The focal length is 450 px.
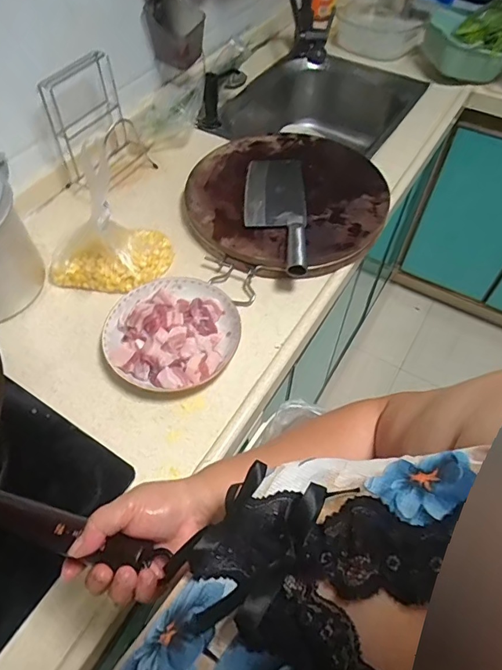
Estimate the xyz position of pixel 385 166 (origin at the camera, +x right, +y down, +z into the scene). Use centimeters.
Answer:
(48.6, -61.2, 161.3)

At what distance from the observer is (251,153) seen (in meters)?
0.889

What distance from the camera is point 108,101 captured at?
88.9cm

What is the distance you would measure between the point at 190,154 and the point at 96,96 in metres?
0.226

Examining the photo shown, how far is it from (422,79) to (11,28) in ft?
3.415

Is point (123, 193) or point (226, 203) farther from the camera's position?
point (123, 193)

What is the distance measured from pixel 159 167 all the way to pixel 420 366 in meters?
1.233

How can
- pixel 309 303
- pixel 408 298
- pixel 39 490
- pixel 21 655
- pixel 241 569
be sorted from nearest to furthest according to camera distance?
pixel 241 569 < pixel 21 655 < pixel 39 490 < pixel 309 303 < pixel 408 298

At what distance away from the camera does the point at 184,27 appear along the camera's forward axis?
96.9cm

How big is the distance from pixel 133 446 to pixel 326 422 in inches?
11.24

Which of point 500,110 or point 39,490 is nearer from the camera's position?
point 39,490

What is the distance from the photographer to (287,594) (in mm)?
226

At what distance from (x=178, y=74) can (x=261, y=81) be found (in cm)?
22.4

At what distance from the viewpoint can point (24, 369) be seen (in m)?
0.656

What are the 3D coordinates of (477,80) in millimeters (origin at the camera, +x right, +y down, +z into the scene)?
(604, -680, 1185)

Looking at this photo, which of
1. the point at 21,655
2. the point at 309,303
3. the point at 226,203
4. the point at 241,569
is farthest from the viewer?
the point at 226,203

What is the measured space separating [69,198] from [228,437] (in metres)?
0.633

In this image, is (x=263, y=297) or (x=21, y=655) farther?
(x=263, y=297)

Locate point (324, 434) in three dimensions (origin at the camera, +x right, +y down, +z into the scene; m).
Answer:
(0.068, 0.093, 0.423)

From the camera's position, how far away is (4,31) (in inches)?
29.39

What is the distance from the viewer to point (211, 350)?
2.129 ft

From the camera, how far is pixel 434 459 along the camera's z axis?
251mm

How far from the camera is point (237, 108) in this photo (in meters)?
1.229
